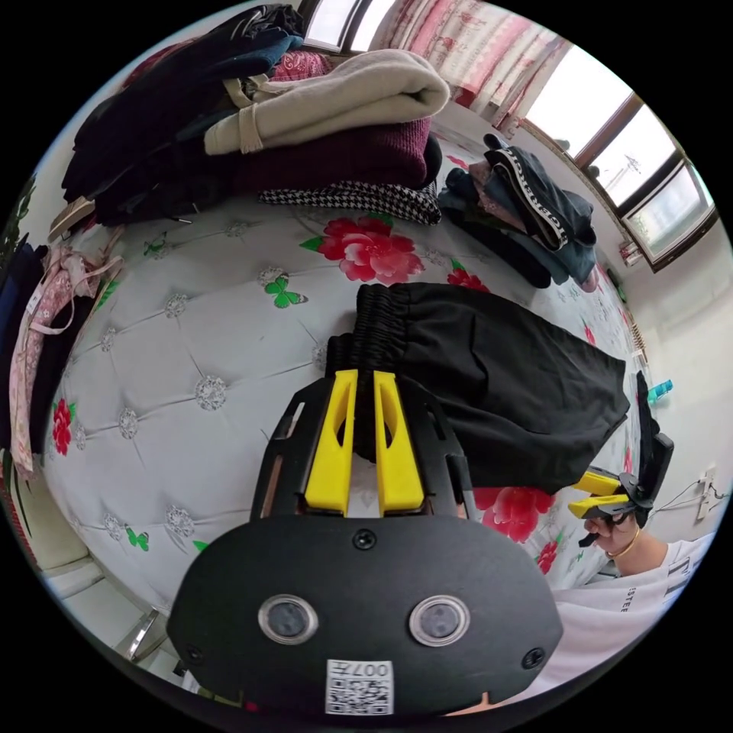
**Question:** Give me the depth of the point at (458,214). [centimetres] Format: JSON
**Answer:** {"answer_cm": 36.3}

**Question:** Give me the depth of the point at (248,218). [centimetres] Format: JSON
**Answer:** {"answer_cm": 26.9}

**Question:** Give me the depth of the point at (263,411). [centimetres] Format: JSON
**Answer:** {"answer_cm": 20.3}

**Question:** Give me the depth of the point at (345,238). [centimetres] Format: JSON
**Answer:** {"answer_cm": 29.9}

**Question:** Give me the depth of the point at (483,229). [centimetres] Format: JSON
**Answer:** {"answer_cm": 36.3}

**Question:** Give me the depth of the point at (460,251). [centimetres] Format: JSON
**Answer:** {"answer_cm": 36.3}

